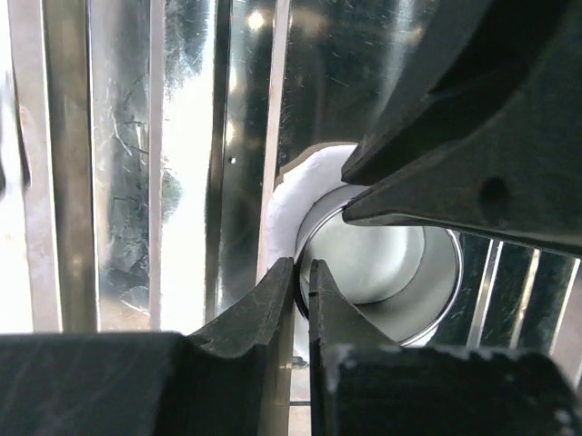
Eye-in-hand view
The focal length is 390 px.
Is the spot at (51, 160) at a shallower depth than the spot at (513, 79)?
No
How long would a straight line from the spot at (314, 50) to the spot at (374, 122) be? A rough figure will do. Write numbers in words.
Four centimetres
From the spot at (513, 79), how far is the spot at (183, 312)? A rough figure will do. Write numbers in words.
Fifteen centimetres
